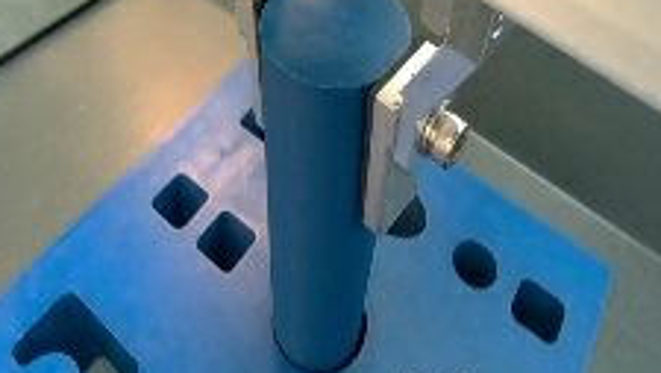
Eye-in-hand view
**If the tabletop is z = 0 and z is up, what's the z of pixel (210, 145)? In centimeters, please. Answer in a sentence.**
Relative to the tabletop, the height of pixel (210, 145) is 5.4 centimetres.

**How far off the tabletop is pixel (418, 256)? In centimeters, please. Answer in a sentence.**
Relative to the tabletop, the height of pixel (418, 256) is 5.1 centimetres.

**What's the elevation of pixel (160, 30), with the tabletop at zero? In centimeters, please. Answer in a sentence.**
Measured up from the tabletop, pixel (160, 30) is at 0.0 centimetres.

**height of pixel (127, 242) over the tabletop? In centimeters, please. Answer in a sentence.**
Relative to the tabletop, the height of pixel (127, 242) is 5.3 centimetres.

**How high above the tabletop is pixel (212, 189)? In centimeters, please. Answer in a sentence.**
Relative to the tabletop, the height of pixel (212, 189) is 5.3 centimetres.

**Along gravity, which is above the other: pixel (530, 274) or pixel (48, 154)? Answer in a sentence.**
Of pixel (530, 274) and pixel (48, 154), pixel (530, 274) is higher.

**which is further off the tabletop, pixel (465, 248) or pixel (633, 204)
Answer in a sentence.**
The one that's higher is pixel (465, 248).

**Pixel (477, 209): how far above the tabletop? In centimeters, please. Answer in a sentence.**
Pixel (477, 209) is 5.1 centimetres above the tabletop.

